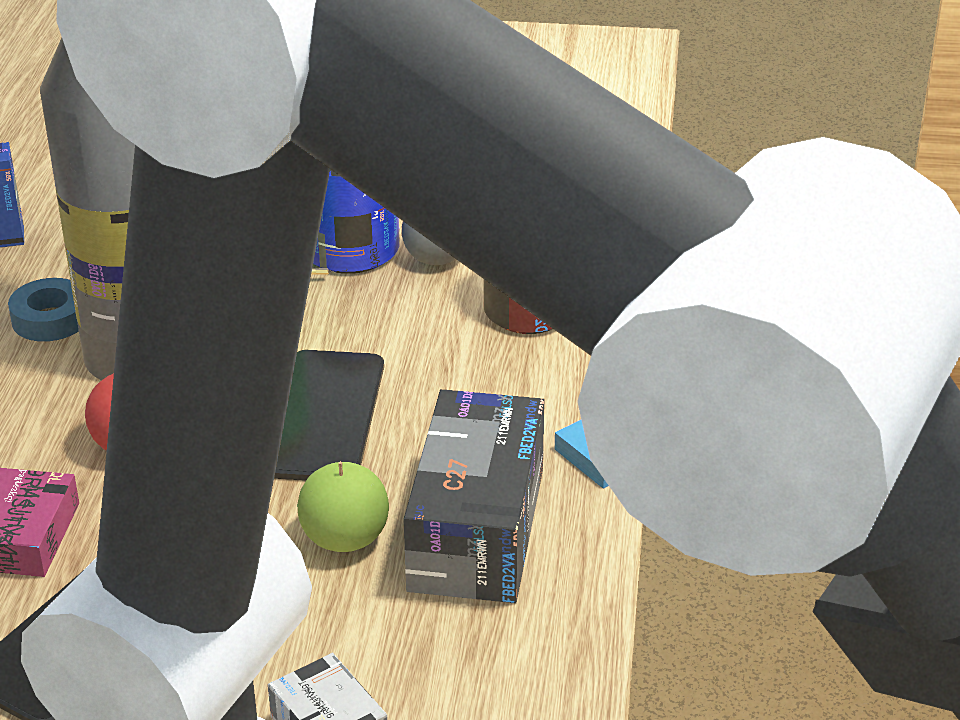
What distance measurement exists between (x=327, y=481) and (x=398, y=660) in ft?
0.43

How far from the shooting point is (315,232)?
30.84 inches

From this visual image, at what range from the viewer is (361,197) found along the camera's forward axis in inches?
58.70

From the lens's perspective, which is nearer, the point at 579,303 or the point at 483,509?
the point at 579,303

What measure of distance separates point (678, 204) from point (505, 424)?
66.3 centimetres

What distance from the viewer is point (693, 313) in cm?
57.3

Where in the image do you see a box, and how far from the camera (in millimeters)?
(475,496), 1214 millimeters

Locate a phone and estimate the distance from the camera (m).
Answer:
(328, 411), 1.379 m

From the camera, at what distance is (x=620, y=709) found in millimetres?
1153

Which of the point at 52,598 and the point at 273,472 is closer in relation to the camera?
the point at 273,472

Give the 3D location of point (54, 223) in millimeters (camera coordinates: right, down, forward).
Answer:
(-363, -116, 1602)

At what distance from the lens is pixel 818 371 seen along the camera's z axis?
563mm

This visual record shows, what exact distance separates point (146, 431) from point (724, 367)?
13.39 inches

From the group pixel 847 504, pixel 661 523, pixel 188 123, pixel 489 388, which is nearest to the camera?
pixel 847 504

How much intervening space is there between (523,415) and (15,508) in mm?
348

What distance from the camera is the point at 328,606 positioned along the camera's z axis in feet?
4.02

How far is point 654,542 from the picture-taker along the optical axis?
237.7 centimetres

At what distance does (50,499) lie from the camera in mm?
1270

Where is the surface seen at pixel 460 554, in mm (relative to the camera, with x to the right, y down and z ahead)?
(-13, 125, 1209)
